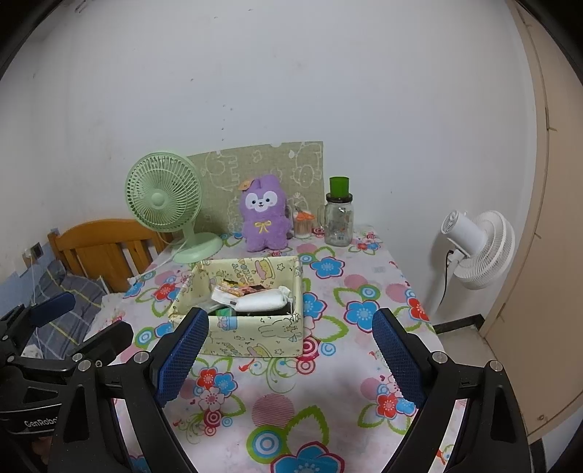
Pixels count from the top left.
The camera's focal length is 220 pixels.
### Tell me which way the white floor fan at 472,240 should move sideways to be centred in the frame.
Left

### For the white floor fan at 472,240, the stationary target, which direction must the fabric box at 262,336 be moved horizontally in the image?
Right

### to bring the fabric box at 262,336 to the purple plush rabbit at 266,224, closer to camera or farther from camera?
Farther

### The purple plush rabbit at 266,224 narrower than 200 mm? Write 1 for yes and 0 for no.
1

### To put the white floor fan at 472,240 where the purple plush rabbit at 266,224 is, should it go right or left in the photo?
Left

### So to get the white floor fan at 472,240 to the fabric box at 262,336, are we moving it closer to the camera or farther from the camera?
Closer

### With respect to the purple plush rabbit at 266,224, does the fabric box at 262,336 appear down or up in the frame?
Down

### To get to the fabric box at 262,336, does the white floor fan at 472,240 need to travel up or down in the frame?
Down

